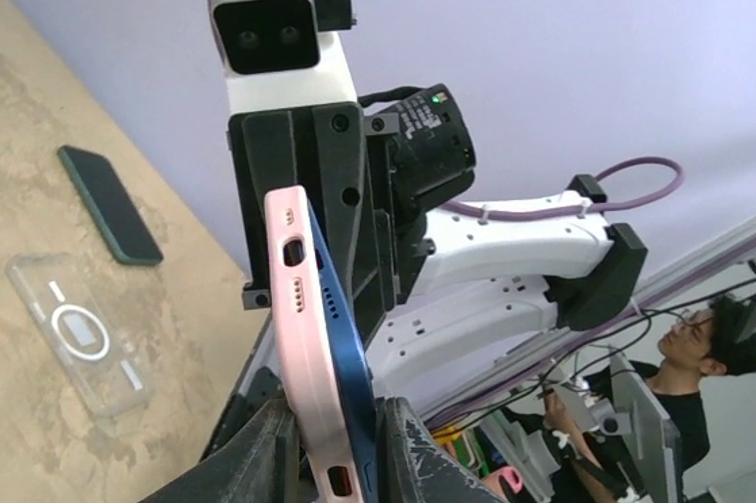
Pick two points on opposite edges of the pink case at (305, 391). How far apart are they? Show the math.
Actual span ≈ 1.2 cm
Edge pixels: (286, 395), (338, 386)
Apparent span = √((338 − 286)² + (395 − 386)²) = 53 px
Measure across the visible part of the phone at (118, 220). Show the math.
Actual span ≈ 14.6 cm
Edge pixels: (78, 149), (143, 264)
Apparent span = √((143 − 78)² + (264 − 149)²) = 132 px
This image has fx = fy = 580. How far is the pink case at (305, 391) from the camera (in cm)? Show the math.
Depth = focal length × actual span ÷ apparent span = 580 × 1.2 ÷ 53 = 13.1 cm
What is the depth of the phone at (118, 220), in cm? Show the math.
Depth = focal length × actual span ÷ apparent span = 580 × 14.6 ÷ 132 = 64.2 cm
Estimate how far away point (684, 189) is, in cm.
77.2
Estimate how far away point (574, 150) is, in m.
0.756
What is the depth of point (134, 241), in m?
0.619
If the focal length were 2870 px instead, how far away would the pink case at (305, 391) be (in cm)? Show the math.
Depth = focal length × actual span ÷ apparent span = 2870 × 1.2 ÷ 53 = 65.0 cm
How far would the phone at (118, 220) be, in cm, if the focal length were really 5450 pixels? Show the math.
Depth = focal length × actual span ÷ apparent span = 5450 × 14.6 ÷ 132 = 602.8 cm
